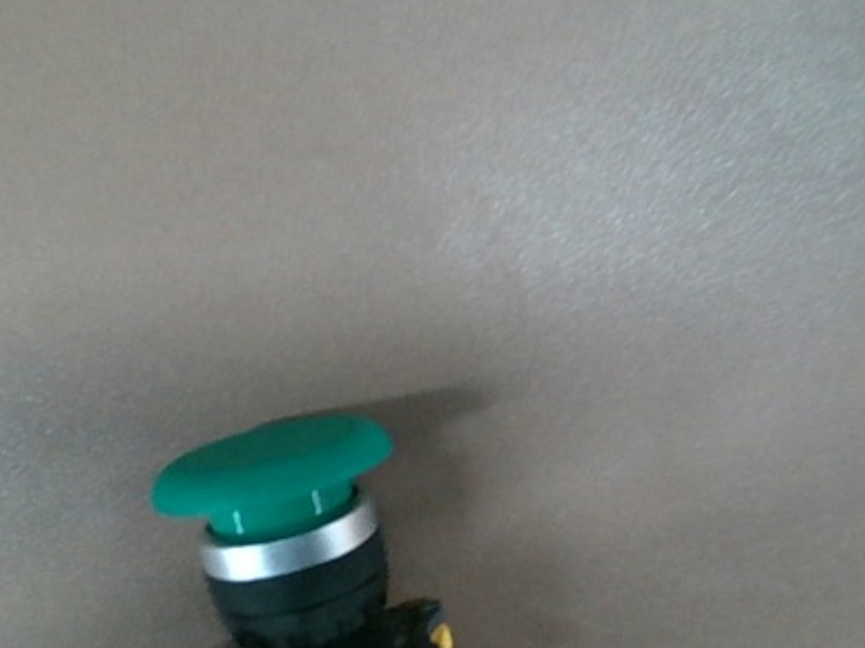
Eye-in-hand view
> Camera distance of the green-capped button at pixel (275, 479)? Roughly is fine.
0.13 metres.
> Let me know the length of the green-capped button at pixel (275, 479). Roughly is fine.
0.04 metres.
